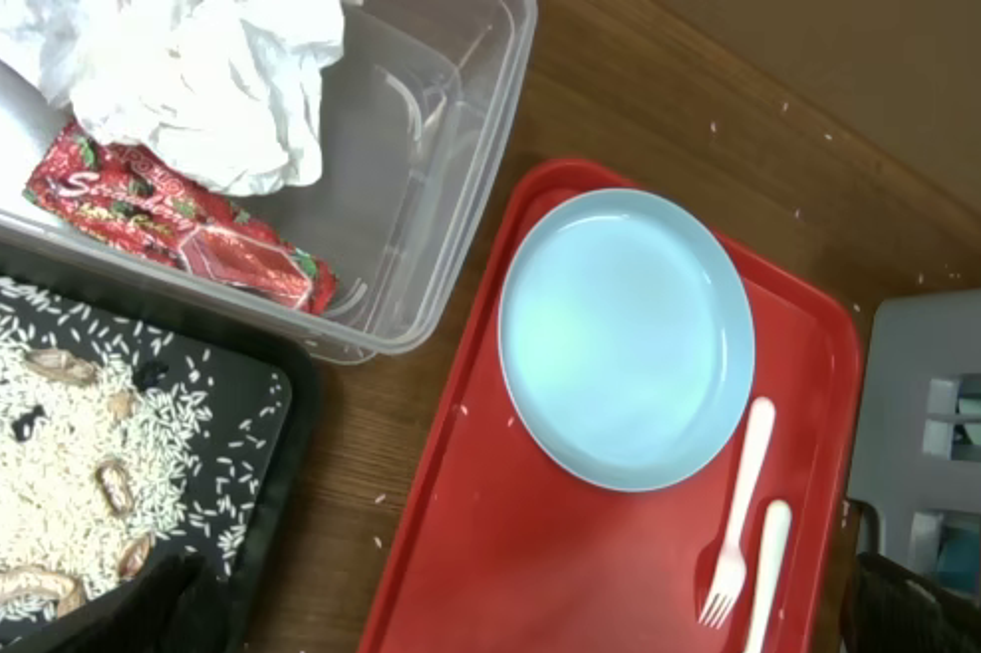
Q1. What is the distance that the fingertips are from the plate at (624,308), in m? Digits only.
A1. 0.326

